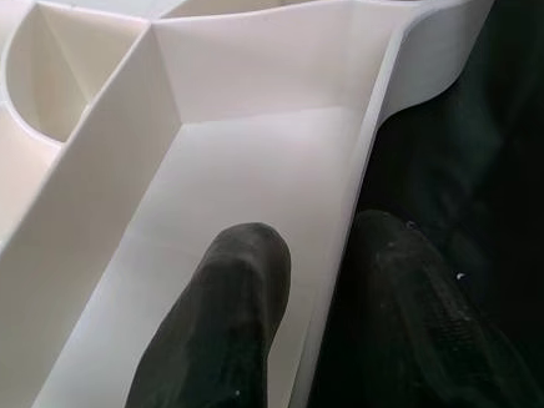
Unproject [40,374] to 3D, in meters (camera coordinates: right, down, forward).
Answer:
(-0.053, 0.039, 0.114)

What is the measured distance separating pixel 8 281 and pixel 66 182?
0.025 meters

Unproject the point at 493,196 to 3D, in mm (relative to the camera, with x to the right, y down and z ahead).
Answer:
(60, -2, 139)

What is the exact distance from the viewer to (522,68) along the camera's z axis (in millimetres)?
166

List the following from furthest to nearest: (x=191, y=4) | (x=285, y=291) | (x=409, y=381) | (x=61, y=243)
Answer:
1. (x=191, y=4)
2. (x=61, y=243)
3. (x=285, y=291)
4. (x=409, y=381)

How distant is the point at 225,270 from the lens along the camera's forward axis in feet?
0.236

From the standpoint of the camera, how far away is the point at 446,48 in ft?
0.445

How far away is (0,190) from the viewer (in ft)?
0.436

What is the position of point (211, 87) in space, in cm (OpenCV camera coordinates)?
(-1.8, -3.4, 15.1)

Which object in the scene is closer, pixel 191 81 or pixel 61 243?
pixel 61 243

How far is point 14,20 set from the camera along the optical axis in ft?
0.474

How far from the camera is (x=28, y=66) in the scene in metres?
0.133

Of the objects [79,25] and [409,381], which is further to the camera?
[79,25]

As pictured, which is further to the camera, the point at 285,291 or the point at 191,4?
the point at 191,4

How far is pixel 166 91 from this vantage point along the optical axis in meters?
0.149

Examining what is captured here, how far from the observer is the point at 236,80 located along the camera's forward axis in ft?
0.479

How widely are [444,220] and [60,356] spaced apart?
10.3 cm

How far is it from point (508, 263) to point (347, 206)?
6.0 centimetres

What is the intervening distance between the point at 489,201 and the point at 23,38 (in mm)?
131

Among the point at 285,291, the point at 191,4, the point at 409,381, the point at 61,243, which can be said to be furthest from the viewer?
the point at 191,4

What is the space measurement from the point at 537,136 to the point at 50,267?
136mm

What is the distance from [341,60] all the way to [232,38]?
0.099ft

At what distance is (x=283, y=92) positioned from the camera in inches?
6.00
